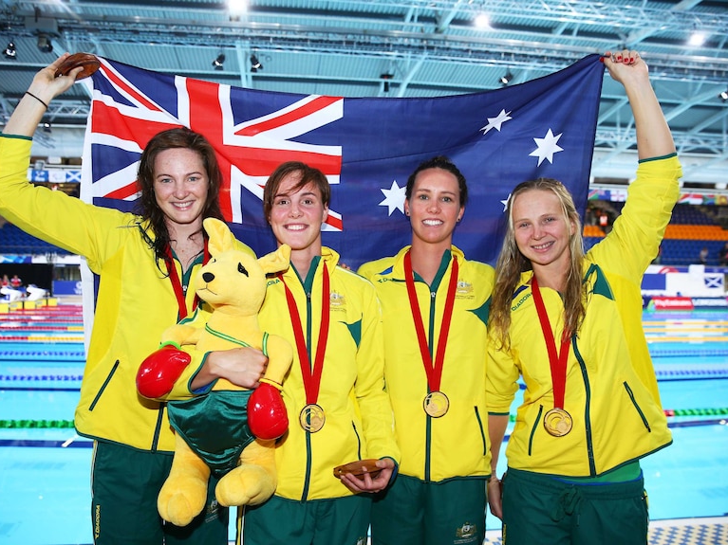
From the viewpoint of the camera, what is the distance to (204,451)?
1784 millimetres

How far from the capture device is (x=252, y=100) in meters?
3.00

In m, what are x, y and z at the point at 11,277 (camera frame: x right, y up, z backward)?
(-12.44, -0.17, -18.72)

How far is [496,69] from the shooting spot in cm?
1355

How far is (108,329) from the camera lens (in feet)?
7.02

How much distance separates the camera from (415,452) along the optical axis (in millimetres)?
2125

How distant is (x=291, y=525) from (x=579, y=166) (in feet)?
7.71

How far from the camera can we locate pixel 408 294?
7.46 feet

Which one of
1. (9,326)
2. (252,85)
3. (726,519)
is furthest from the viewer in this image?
(252,85)

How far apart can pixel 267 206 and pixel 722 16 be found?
11.3 metres

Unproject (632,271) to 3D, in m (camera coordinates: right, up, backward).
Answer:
(1.09, 0.00, -2.22)

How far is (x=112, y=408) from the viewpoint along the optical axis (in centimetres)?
205

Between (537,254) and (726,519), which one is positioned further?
(726,519)

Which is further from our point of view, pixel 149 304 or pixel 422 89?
pixel 422 89

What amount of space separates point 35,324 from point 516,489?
1292cm

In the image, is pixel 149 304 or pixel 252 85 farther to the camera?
pixel 252 85

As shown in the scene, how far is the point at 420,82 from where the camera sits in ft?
46.4

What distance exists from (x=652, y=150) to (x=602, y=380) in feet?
3.12

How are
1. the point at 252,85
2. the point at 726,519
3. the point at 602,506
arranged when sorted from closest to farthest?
1. the point at 602,506
2. the point at 726,519
3. the point at 252,85

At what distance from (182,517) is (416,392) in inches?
38.1

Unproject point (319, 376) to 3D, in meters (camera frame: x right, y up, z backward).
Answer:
(-0.16, -0.37, -1.93)

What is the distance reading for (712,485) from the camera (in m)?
4.48

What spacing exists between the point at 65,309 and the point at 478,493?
50.9 ft
